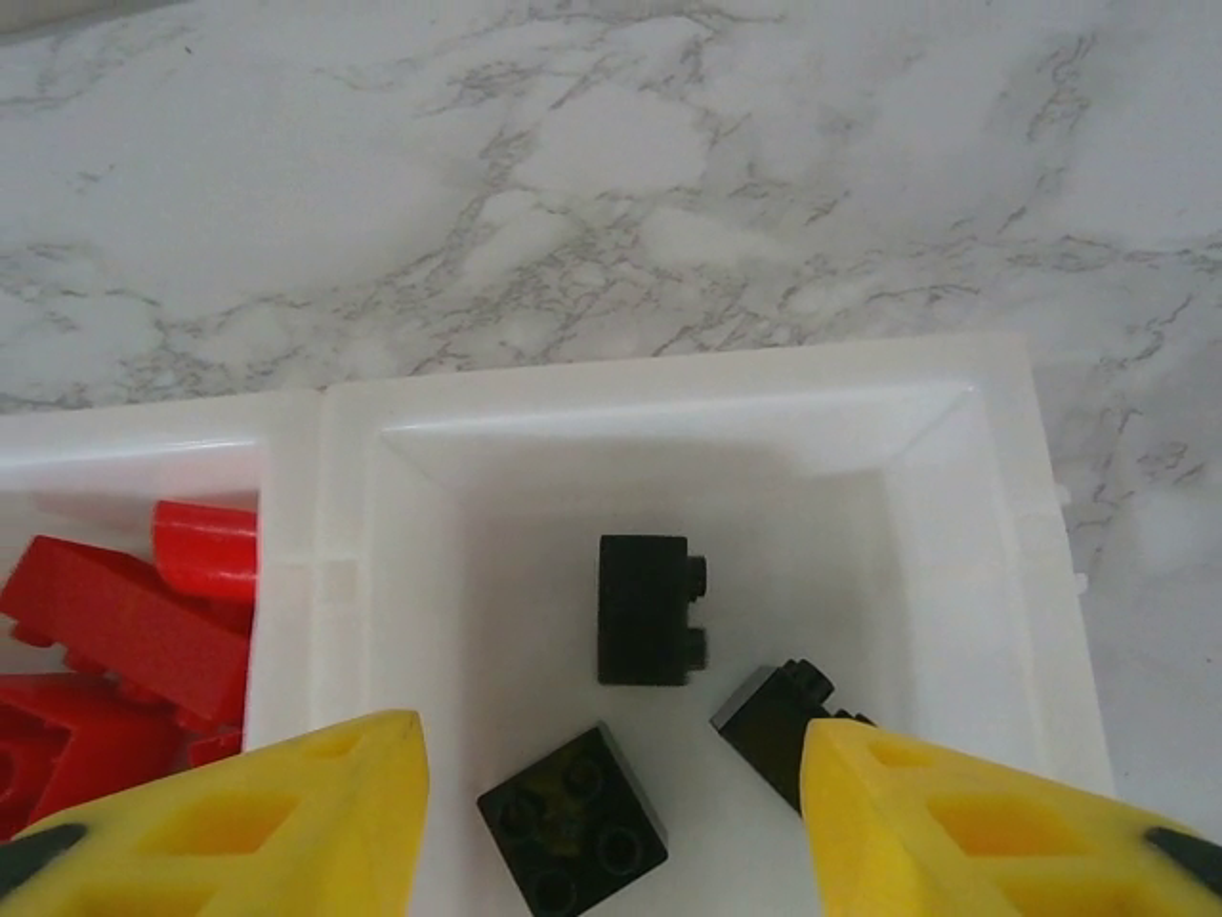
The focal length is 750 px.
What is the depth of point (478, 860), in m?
0.180
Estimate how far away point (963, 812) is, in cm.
7.0
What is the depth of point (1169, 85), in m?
0.223
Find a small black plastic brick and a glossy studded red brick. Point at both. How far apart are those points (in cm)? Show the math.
Small black plastic brick: at (569, 822), depth ≈ 16.3 cm
Glossy studded red brick: at (90, 600), depth ≈ 17.3 cm
Offset in the image plane ≈ 12.1 cm
Depth offset = 17.3 - 16.3 = 1.0 cm
Total distance = √(offset in the image plane² + depth offset²) = √(12.1² + 1.0²) = 12.1 cm
